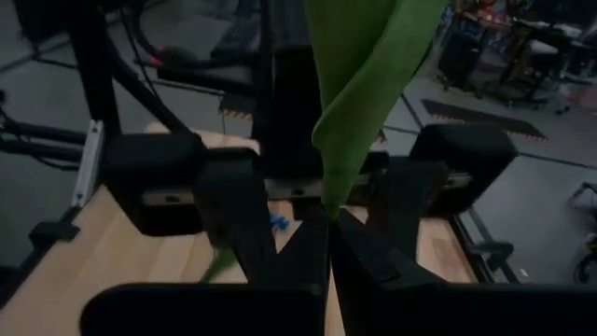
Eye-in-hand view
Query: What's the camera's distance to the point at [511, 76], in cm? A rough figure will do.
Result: About 393 centimetres.
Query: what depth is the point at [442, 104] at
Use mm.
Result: About 3398 millimetres.
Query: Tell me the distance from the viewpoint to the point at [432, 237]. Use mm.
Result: 617 millimetres, roughly.
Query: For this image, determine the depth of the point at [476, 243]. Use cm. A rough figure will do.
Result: 60 centimetres, roughly.
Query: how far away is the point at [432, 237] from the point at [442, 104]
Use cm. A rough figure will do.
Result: It comes to 320 centimetres.
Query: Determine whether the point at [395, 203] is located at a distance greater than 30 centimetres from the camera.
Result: no
